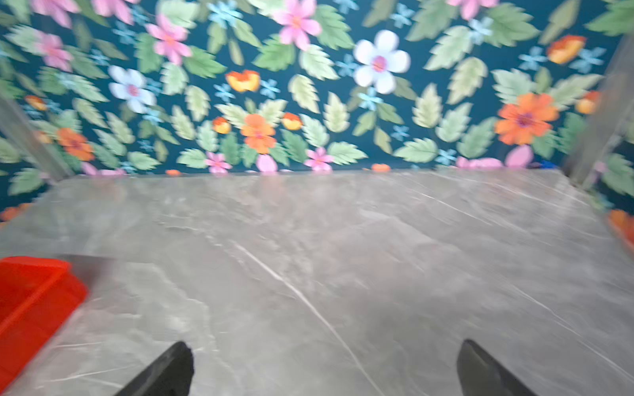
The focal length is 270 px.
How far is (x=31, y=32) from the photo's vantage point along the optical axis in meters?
0.519

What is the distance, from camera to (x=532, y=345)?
0.263 m

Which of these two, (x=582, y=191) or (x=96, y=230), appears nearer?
(x=582, y=191)

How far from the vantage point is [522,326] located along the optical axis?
27.7cm

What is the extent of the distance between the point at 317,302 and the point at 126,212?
1.510ft

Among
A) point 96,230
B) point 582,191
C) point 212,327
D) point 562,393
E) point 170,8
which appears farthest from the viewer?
point 96,230

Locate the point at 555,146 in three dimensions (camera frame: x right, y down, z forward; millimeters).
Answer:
(399, -81, 444)

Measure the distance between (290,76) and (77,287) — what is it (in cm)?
44.5

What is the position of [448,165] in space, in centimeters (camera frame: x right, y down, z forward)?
(24.9, -5.8, 50.3)

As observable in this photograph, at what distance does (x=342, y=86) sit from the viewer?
0.462 m

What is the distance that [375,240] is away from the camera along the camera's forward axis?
15.55 inches

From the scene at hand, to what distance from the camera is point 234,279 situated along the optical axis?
0.382 meters

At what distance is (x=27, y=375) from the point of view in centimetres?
32.4

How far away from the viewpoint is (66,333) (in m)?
0.360

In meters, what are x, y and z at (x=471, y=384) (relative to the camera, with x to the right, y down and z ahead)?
(0.049, 0.055, 0.082)

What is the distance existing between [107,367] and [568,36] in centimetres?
71.2

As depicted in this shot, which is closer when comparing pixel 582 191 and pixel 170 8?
pixel 582 191

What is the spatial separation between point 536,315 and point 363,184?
29.5 centimetres

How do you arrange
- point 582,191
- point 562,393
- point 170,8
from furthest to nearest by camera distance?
point 170,8
point 582,191
point 562,393

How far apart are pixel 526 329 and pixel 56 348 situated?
1.850ft

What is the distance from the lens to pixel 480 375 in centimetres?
7.8

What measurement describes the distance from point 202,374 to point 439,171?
0.462m

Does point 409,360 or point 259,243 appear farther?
point 259,243
